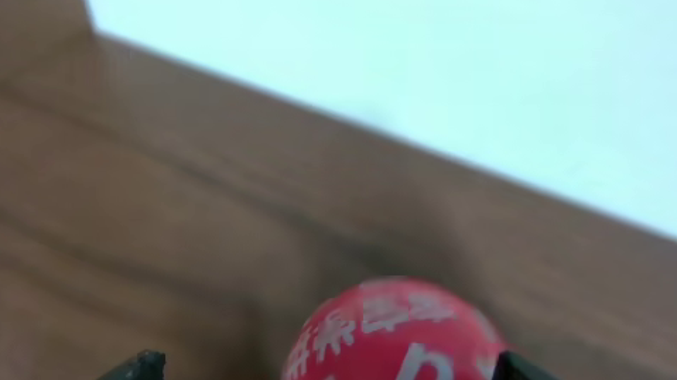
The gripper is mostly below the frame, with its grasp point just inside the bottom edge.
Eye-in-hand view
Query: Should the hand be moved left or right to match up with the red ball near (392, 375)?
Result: right
